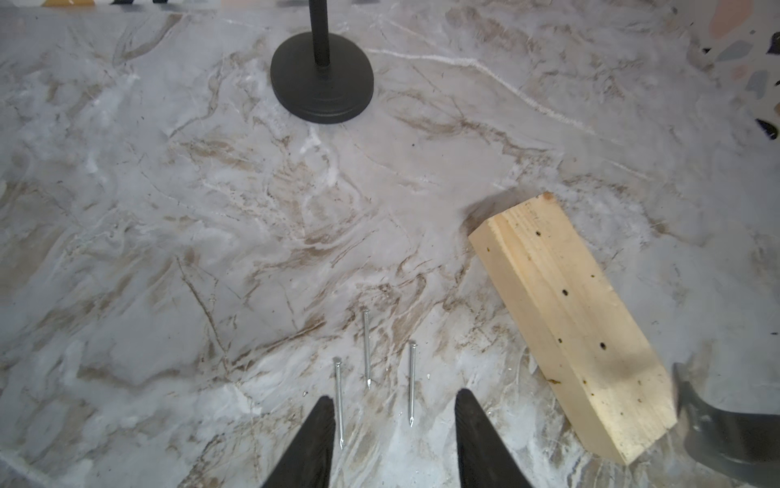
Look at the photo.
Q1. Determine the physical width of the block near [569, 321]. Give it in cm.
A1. 8.6 cm

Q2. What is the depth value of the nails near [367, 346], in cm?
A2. 23.1 cm

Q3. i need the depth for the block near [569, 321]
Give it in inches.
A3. 8.8 in

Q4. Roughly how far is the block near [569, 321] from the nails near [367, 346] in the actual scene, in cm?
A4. 16.8 cm

